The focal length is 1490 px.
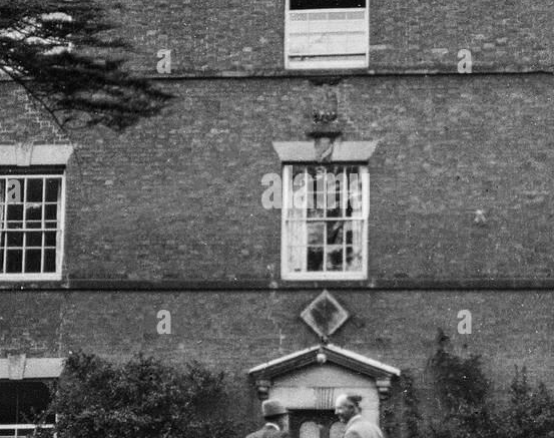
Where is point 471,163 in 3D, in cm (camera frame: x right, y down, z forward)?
(269, -76, 2053)

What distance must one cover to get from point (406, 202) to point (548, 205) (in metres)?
1.94

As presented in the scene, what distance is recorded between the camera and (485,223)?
20.3m

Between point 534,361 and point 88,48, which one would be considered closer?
point 88,48

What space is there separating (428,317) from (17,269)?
585 centimetres

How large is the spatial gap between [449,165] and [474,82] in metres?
1.24

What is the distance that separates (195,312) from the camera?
20.6 m

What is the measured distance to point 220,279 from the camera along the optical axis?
67.5 feet

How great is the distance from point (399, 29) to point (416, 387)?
5.06 metres

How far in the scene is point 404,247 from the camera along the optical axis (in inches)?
802

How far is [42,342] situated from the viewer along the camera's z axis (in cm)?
2071

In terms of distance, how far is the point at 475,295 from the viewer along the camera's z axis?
20.2 m

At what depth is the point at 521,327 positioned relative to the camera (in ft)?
65.7

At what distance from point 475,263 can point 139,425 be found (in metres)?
5.02

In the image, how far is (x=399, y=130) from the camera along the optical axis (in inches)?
816

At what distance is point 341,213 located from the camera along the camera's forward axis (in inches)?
815

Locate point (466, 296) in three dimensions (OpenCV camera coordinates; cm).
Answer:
(257, 105, 2018)

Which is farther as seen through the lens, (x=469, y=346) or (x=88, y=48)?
(x=469, y=346)

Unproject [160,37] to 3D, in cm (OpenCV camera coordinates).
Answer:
(-166, -260, 2142)

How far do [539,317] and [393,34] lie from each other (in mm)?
4488

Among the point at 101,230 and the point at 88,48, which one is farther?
the point at 101,230
